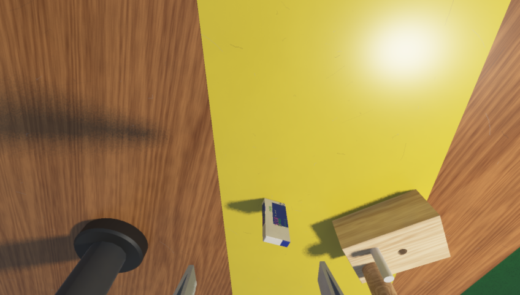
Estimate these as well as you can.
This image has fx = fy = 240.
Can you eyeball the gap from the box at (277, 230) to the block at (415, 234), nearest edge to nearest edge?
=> 7 cm
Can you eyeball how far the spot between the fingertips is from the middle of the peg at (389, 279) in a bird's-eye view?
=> 19 cm
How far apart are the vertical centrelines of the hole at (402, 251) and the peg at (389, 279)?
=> 3 cm
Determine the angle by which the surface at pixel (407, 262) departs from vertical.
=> 90 deg
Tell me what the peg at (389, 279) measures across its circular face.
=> 1 cm
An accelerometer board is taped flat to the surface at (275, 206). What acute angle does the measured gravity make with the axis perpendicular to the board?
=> 90 deg
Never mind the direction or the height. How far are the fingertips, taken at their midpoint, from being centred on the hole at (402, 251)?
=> 22 cm
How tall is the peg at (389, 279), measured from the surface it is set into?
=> 4 cm
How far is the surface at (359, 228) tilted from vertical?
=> 0 deg
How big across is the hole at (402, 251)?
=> 1 cm
